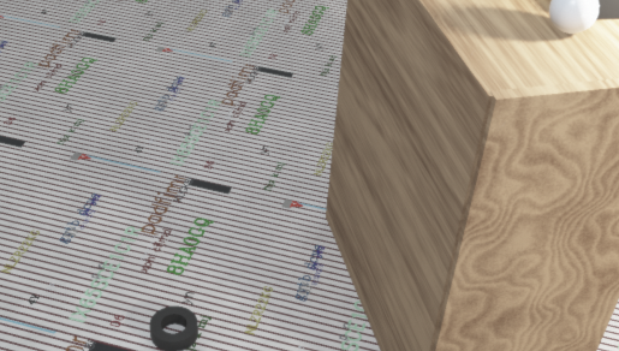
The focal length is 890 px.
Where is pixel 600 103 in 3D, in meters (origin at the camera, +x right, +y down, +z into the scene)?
(0.246, -0.060, 0.757)

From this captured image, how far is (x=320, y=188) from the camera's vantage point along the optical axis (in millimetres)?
1338

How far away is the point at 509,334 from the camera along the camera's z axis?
934mm

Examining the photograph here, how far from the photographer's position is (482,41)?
2.616 feet

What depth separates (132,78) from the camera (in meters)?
1.538

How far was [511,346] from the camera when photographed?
949 millimetres

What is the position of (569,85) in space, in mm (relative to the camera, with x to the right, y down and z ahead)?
(217, -74, 747)

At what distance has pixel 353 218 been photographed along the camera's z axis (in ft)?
3.758

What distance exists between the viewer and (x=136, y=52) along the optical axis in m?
1.606

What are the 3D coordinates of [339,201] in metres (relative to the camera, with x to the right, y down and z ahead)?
(0.041, 0.035, 1.204)

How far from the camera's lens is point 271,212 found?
4.223 ft

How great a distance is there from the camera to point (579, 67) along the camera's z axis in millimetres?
772
